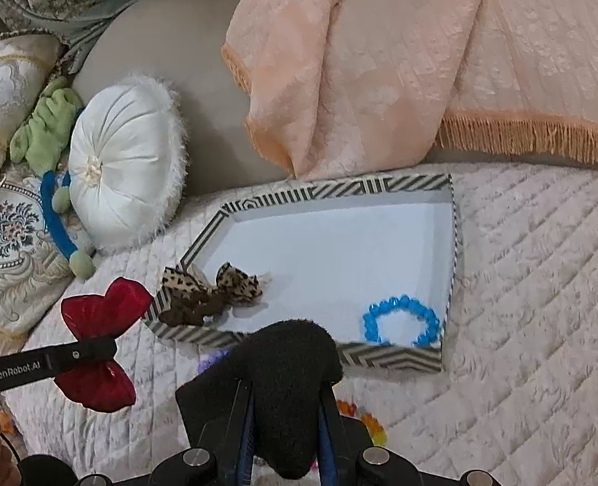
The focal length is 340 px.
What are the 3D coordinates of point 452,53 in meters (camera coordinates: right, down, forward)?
(0.183, -0.235, 0.334)

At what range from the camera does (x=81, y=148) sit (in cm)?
64.5

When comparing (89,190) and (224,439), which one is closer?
(224,439)

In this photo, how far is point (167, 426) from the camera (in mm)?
265

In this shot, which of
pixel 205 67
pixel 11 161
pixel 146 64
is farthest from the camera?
pixel 11 161

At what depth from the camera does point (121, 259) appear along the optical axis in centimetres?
62.9

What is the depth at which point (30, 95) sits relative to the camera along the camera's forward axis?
2.301 feet

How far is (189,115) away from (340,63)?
34.5 cm

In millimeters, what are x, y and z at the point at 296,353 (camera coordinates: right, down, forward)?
(-1, 39, 116)

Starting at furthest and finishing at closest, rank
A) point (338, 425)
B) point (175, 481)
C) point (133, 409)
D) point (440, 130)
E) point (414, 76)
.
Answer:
point (440, 130), point (414, 76), point (133, 409), point (338, 425), point (175, 481)

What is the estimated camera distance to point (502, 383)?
0.194 metres

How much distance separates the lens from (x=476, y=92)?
0.351 meters

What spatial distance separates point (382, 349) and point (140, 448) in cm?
24.3

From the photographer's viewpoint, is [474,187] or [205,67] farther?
[205,67]

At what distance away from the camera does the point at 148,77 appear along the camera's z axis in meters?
0.614

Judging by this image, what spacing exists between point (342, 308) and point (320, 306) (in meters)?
0.022

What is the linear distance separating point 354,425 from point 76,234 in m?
0.858

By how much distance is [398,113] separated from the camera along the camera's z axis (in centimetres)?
41.7

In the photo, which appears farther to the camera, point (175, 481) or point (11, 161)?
point (11, 161)

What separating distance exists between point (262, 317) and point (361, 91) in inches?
13.17

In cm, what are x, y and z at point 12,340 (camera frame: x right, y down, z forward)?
(-65.7, 19.0, 55.0)

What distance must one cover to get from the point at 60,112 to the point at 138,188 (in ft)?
1.623

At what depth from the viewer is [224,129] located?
63.5 cm
